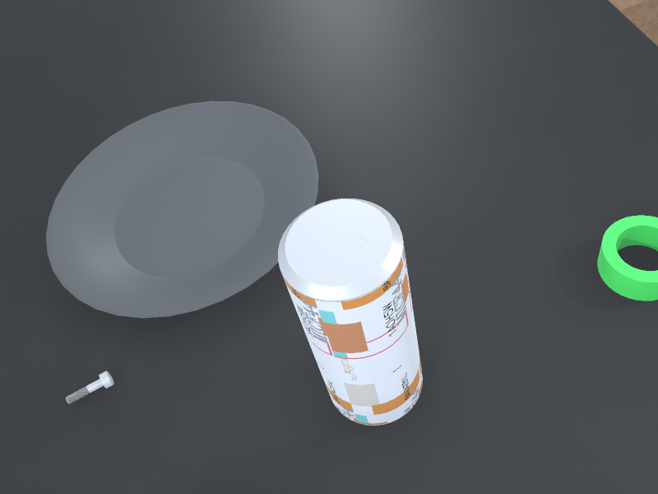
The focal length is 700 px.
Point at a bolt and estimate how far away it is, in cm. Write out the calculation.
Pixel: (92, 387)
Endpoints: (66, 399), (111, 376)
Apparent span = √((111 − 66)² + (399 − 376)²) = 51 px
Actual span ≈ 3.0 cm
Distance from the camera = focal length × actual span ÷ apparent span = 700 × 3.0 ÷ 51 = 41.2 cm
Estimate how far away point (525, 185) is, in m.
0.459
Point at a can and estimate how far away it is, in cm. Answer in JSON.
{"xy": [355, 306], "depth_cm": 27.9}
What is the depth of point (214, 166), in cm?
51.5
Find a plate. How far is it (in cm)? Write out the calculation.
Pixel: (180, 208)
Endpoints: (55, 273), (309, 145)
Apparent span = √((309 − 55)² + (273 − 145)²) = 284 px
Actual span ≈ 19.0 cm
Distance from the camera = focal length × actual span ÷ apparent span = 700 × 19.0 ÷ 284 = 46.8 cm
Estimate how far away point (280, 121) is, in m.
0.506
